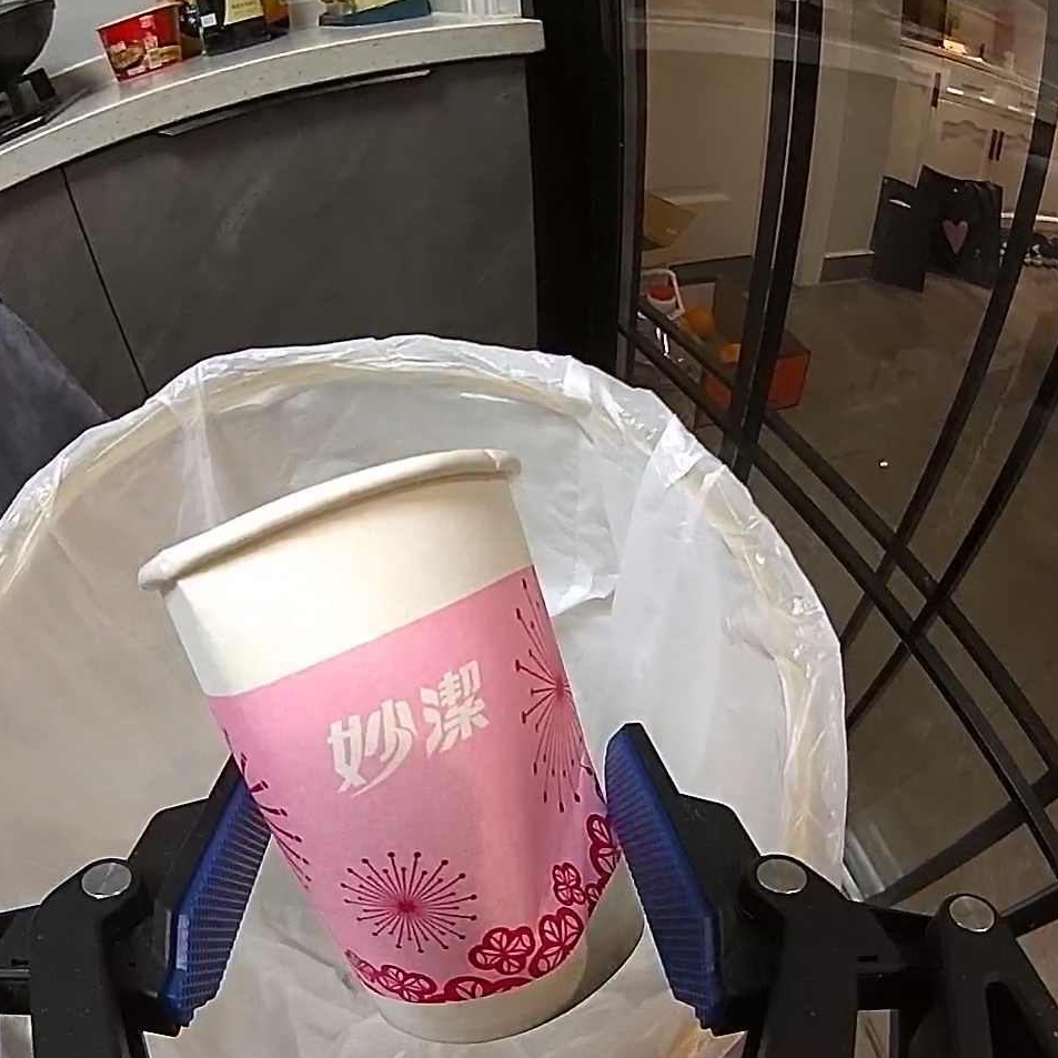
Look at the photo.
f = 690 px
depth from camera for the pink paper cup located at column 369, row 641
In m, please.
0.080 m

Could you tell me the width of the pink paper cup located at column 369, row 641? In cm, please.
4.6 cm

